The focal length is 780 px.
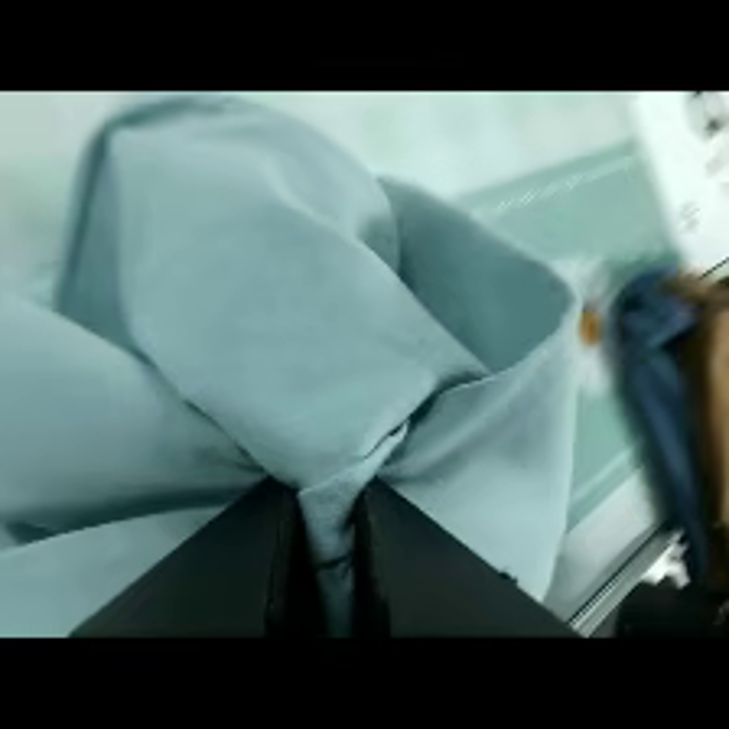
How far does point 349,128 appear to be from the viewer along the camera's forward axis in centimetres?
46.8

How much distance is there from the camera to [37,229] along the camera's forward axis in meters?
0.350

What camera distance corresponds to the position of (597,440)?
23.46 inches

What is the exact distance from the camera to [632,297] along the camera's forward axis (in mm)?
617

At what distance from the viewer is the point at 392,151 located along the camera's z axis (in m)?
0.486

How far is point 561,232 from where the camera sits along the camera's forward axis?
585 mm

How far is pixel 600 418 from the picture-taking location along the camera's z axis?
1.975ft
